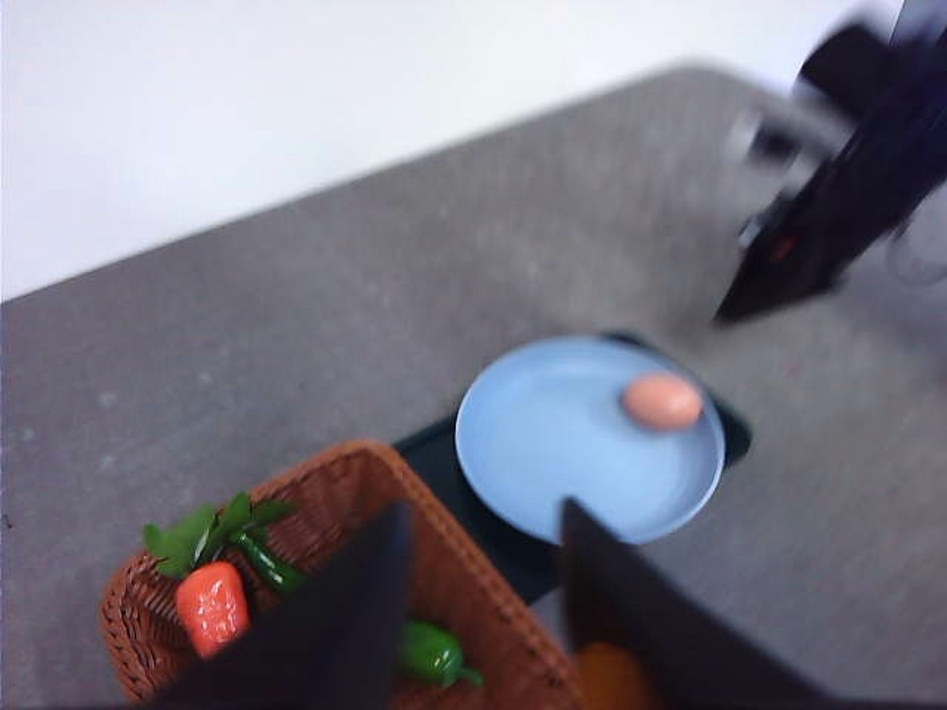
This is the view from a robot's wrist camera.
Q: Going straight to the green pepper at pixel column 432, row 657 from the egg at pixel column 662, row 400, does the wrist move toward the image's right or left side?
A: left
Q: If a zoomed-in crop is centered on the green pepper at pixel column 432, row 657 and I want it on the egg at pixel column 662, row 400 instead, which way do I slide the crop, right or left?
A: right
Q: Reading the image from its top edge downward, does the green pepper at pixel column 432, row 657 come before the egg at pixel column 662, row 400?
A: no
